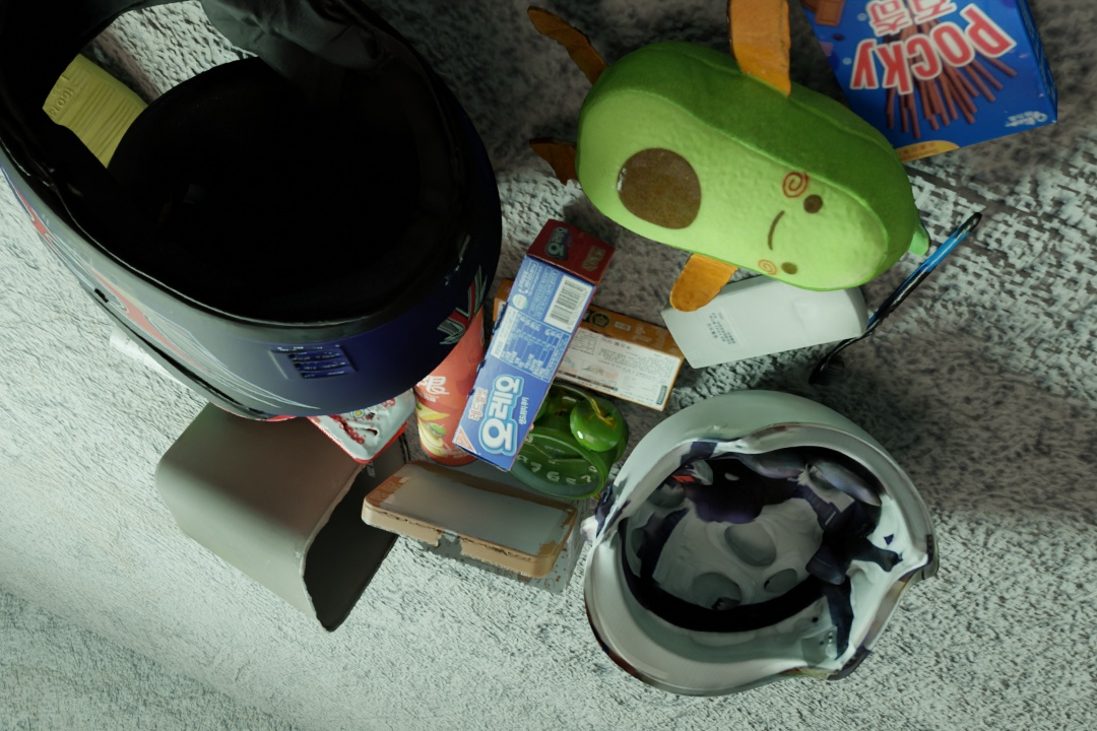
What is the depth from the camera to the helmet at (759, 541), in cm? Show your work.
Opposite edges: (586, 541), (935, 541)
Actual size parallel to the image plane ≈ 27.2 cm
Size in pixels = 935 - 586 = 349 px
Focal length ≈ 930 px
Distance = focal length · actual size / size in pixels = 930 · 27.2 / 349 = 72.5 cm
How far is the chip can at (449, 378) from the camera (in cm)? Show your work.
Opposite edges: (480, 309), (464, 464)
Actual size parallel to the image plane ≈ 13.6 cm
Size in pixels = √((480 - 464)² + (464 - 309)²) = 156 px
Distance = focal length · actual size / size in pixels = 930 · 13.6 / 156 = 81.1 cm
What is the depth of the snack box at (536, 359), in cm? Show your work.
Opposite edges: (580, 230), (474, 456)
Actual size parallel to the image plane ≈ 19.0 cm
Size in pixels = √((580 - 474)² + (456 - 230)²) = 250 px
Distance = focal length · actual size / size in pixels = 930 · 19.0 / 250 = 70.7 cm
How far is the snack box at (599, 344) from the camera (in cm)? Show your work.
Opposite edges: (493, 312), (678, 373)
Actual size parallel to the image plane ≈ 15.7 cm
Size in pixels = √((678 - 493)² + (373 - 312)²) = 195 px
Distance = focal length · actual size / size in pixels = 930 · 15.7 / 195 = 74.9 cm
